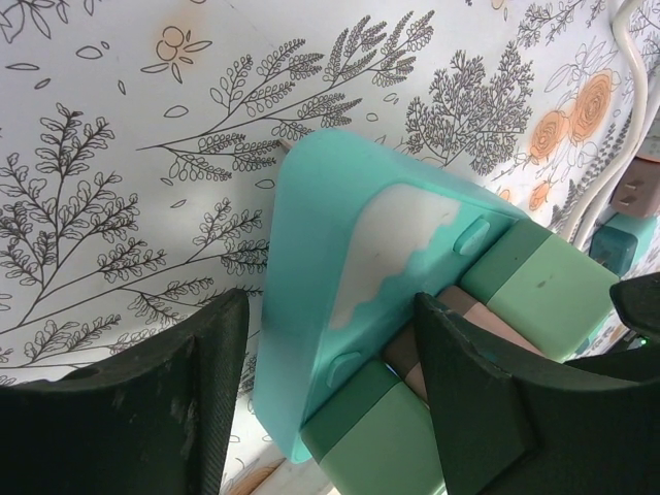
### Does point (55, 56) or point (43, 296) sit farther from the camera?
Point (43, 296)

### Please report the distance between the lens and point (499, 284).
Approximately 152 mm

### Is point (317, 51) or point (169, 418) the nearer one?
Point (169, 418)

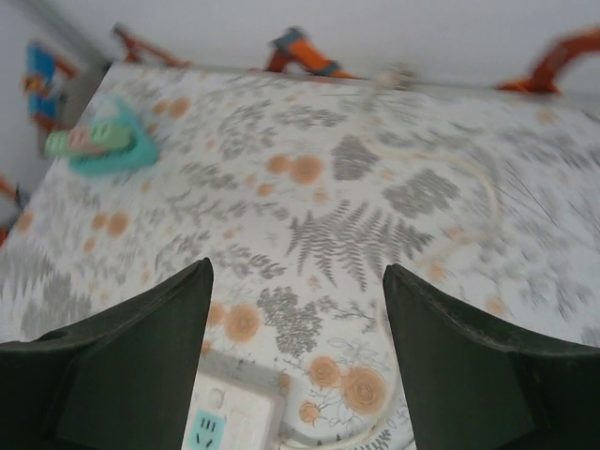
### Does point (121, 262) or point (74, 84) sit farther from the camera?
Point (74, 84)

### Please report the distance between the lens and point (328, 404).
Approximately 347 mm

### Is point (258, 360) or point (59, 238) the nearer one?
Point (258, 360)

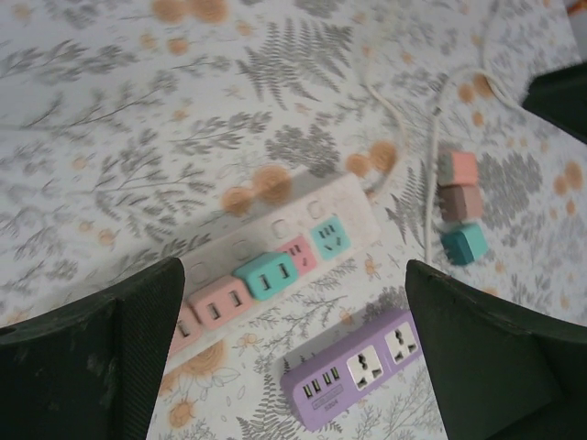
### Does point (515, 423) or point (68, 271) sit farther from the camera?
Point (68, 271)

### Please report the distance between the lens and point (525, 149).
Approximately 527 mm

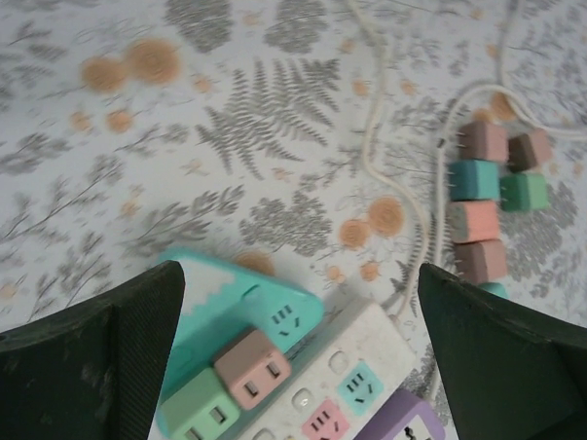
### Does point (241, 140) or point (236, 346) sit farther from the camera?
Point (241, 140)

### Please report the distance between the lens and point (552, 170).
Approximately 470 mm

